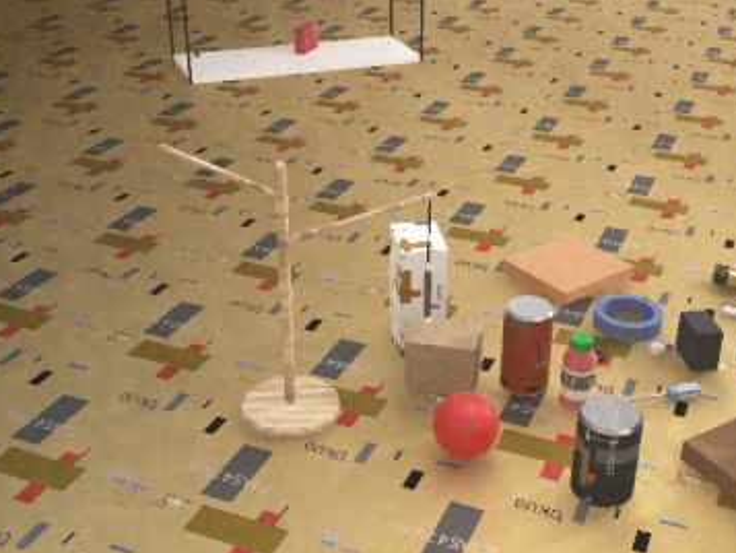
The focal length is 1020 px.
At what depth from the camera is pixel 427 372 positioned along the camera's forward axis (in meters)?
1.348

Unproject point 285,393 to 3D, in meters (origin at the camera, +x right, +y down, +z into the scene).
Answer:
(-0.105, 0.149, 1.314)

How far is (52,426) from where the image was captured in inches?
51.47

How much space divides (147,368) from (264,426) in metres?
0.234

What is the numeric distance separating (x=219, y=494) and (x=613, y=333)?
627 mm

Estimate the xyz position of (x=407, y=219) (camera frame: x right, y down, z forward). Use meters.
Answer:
(0.072, -0.103, 1.850)

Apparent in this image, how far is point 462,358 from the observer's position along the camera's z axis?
1.323 m

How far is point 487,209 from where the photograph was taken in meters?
1.890

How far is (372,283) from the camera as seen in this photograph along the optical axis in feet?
5.361

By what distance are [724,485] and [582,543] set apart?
0.200 m

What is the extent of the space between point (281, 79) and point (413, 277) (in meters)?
1.350

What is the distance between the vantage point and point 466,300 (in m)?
1.584

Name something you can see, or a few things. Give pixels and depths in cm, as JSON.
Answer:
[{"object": "can", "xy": [526, 345], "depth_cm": 131.1}]

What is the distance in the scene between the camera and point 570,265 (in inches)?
64.63

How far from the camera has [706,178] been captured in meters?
2.024
